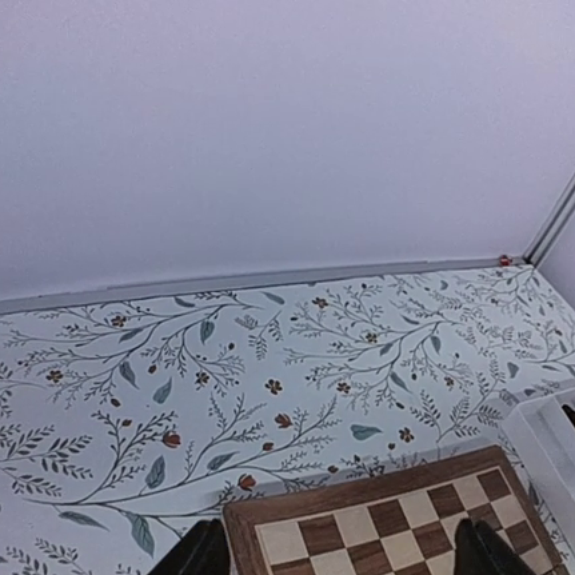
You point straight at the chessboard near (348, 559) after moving 0.6 cm to the right and 21.6 cm down.
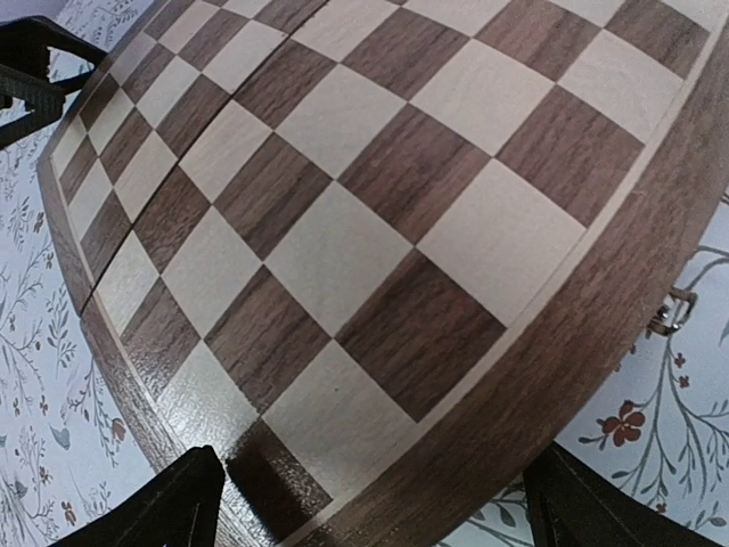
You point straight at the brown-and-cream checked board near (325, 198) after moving 1.2 cm to the left and 6.0 cm up.
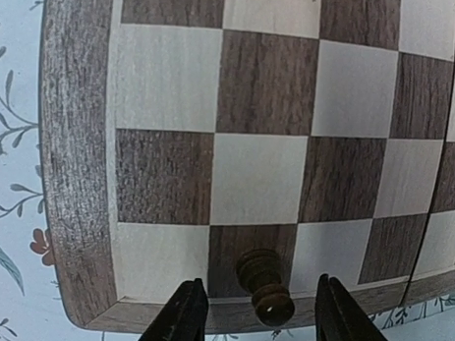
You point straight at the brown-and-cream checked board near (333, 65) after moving 2.3 cm to the right and 6.0 cm up.
